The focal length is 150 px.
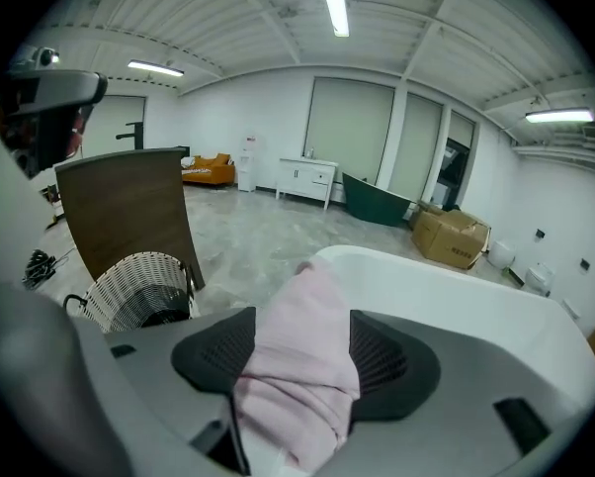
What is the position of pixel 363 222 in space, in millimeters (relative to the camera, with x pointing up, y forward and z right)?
(260, 2236, 1042)

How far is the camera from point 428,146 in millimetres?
1976

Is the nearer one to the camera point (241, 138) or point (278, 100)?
point (278, 100)

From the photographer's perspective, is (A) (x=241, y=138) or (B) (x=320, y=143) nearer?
(B) (x=320, y=143)

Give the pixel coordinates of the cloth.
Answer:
(301, 357)

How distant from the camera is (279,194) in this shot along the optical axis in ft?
9.170

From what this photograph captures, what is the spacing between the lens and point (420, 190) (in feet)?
7.777

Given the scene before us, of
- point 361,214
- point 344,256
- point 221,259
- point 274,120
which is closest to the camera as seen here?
point 344,256

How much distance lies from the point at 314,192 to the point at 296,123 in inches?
59.62

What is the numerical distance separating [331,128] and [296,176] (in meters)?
1.236

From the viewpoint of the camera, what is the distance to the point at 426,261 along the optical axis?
1375mm

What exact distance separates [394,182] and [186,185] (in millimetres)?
4896

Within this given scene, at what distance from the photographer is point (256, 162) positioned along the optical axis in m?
3.056

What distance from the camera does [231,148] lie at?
307.1 cm

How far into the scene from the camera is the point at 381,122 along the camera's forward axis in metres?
2.113

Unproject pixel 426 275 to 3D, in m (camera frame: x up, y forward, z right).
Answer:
(-0.083, 0.265, 0.288)

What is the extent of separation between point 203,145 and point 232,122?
113.9 cm

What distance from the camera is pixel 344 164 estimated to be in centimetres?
267.4
